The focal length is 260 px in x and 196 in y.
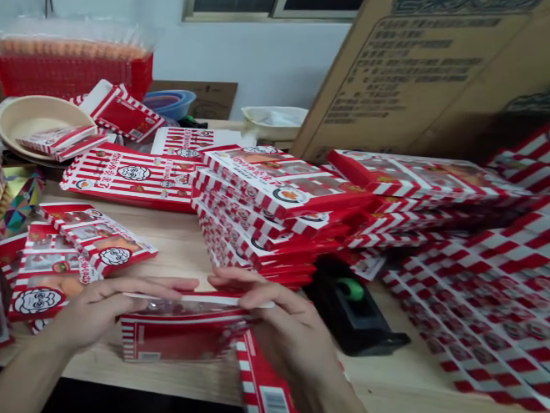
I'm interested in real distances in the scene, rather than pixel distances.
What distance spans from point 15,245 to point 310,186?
1.676 feet

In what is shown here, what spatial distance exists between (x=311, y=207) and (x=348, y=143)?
273mm

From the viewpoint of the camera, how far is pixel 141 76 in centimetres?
66.6

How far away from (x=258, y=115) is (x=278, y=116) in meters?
0.081

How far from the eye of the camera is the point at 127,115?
65.3 centimetres

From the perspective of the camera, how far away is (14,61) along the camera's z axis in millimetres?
480

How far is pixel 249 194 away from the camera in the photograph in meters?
0.377

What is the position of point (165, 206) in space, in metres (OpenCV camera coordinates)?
(-0.229, 0.003, 0.566)

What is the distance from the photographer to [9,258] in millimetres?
322

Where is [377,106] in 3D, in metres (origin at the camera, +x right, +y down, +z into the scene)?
(0.143, -0.209, 0.524)

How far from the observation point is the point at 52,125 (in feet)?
1.801

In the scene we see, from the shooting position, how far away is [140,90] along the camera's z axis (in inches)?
26.76

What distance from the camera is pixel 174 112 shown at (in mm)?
861

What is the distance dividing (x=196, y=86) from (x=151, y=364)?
2.060 metres

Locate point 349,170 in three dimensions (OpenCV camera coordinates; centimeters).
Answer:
(9.5, -7.1, 48.0)

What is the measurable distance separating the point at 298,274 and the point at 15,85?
97.9cm

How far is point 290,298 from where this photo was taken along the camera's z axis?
25.8 cm

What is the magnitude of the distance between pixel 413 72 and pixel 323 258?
38.5 cm
